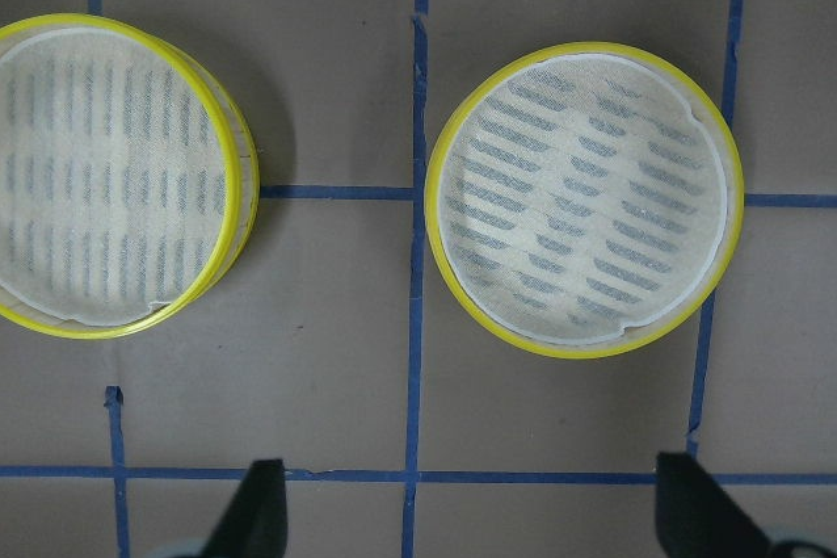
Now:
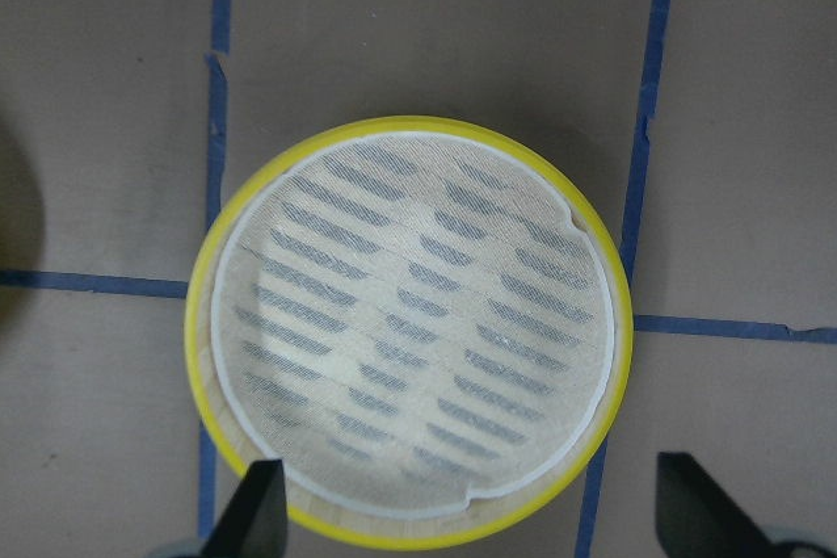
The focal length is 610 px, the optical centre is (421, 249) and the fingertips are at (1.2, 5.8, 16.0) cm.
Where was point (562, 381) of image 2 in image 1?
[686, 239]
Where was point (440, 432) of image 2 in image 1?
[596, 284]
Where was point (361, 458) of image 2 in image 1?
[539, 307]
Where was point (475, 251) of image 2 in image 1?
[619, 145]
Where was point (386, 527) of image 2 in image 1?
[566, 348]
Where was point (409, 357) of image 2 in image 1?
[573, 228]
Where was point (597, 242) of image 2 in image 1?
[716, 128]
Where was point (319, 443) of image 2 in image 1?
[508, 296]
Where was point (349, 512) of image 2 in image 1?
[537, 341]
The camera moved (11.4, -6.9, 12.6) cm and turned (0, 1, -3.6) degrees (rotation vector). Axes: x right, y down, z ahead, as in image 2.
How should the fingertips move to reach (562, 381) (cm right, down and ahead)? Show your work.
Match in image 1: (686, 239)
Lens distortion: small
Corrected for the turn = (686, 239) rotated by (0, -1, 3.6) degrees = (674, 255)
Shift in y = 255 − 381 = -126 px
Pixels from centre = 255 − 249 = 6 px
Depth = (focal length × move down − pixels from centre × move ahead) / shift = (610 × (-6.9) − 6 × 12.6) / (-126) = (-4209 − 75.6) / (-126) = -4284.6 / (-126) = 34.0 cm
Right of the camera = (x − centre x) × depth / focal length = (562 − 421) × 34.0 / 610 = 7.9 cm
Down from the camera = (y − centre y) × depth / focal length = (381 − 249) × 34.0 / 610 = 7.4 cm
From the fingertips = (right, down, depth) − fingertips = (7.9, 7.4, 34.0) − (1.2, 5.8, 16.0) = (6.7, 1.6, 18.0) cm
Would the fingertips close on that exact spot? no
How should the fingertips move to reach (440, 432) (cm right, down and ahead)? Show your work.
Match in image 1: (596, 284)
Lens distortion: small
Corrected for the turn = (596, 284) rotated by (0, -1, 3.6) degrees = (582, 294)
Shift in x = 582 − 440 = 142 px
Pixels from centre = 582 − 421 = 161 px
Depth = (focal length × move right − pixels from centre × move ahead) / shift = (610 × 11.4 − 161 × 12.6) / 142 = (6954 − 2028.6) / 142 = 4925.4 / 142 = 34.7 cm
Right of the camera = (x − centre x) × depth / focal length = (440 − 421) × 34.7 / 610 = 1.1 cm
Down from the camera = (y − centre y) × depth / focal length = (432 − 249) × 34.7 / 610 = 10.4 cm
From the fingertips = (right, down, depth) − fingertips = (1.1, 10.4, 34.7) − (1.2, 5.8, 16.0) = (-0.1, 4.6, 18.7) cm
Would the fingertips close on that exact spot? no
